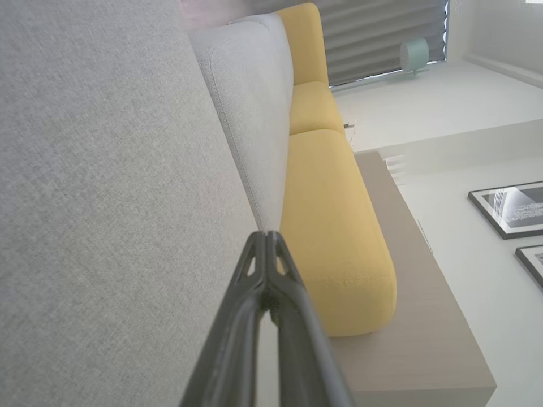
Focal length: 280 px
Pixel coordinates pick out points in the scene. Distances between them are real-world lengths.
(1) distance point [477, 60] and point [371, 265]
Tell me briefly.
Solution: Straight-line distance, point [477, 60] to point [371, 265]: 3480mm.
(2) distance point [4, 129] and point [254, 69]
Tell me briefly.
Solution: Straight-line distance, point [4, 129] to point [254, 69]: 733mm.
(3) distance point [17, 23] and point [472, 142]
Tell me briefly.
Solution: Straight-line distance, point [17, 23] to point [472, 142]: 2334mm.
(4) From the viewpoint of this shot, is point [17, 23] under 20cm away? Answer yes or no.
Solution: yes
